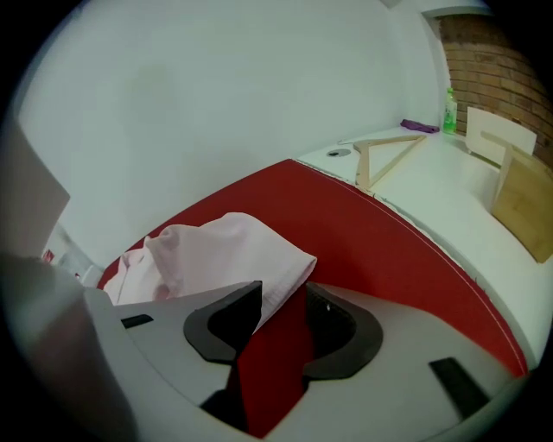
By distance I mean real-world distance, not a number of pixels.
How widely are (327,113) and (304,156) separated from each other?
0.185 metres

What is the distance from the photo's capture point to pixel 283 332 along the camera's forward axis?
0.083 metres

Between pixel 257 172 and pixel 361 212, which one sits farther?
pixel 257 172

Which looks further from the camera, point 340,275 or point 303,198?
point 303,198

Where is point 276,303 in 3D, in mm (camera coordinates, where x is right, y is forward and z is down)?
(-6, 105, 75)

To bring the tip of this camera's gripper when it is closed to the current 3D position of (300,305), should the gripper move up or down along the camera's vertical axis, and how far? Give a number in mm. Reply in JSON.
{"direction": "down", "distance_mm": 26}

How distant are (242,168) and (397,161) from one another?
409 mm

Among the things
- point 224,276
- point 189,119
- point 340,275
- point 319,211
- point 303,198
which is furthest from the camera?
point 189,119

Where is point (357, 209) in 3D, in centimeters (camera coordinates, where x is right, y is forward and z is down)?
(9.4, 15.0, -1.3)

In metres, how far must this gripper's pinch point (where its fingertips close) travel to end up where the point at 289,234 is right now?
0.064

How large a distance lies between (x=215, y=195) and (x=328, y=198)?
0.335m

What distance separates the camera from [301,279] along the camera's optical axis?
11.3 centimetres

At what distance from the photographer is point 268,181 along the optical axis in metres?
0.306

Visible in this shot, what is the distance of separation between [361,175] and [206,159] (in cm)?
40.8

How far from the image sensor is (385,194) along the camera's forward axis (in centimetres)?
15.1

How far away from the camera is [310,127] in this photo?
37.2 centimetres

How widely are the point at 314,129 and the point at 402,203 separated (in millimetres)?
376

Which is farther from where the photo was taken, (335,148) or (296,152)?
(296,152)

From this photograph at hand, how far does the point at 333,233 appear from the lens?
0.137m

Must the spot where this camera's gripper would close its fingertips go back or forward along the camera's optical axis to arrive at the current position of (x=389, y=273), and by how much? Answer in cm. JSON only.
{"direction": "back", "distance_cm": 2.0}

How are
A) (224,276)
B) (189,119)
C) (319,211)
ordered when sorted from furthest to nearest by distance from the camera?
(189,119) → (319,211) → (224,276)

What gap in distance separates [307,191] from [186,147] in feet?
1.227

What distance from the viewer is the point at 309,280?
4.61 inches

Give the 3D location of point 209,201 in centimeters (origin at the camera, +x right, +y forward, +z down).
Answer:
(-21.2, 35.1, -5.2)

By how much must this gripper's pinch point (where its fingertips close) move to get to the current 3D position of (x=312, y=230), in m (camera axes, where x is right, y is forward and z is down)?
(0.042, 0.045, -0.040)

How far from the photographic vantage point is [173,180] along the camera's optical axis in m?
0.340

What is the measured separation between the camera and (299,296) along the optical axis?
10.8 centimetres
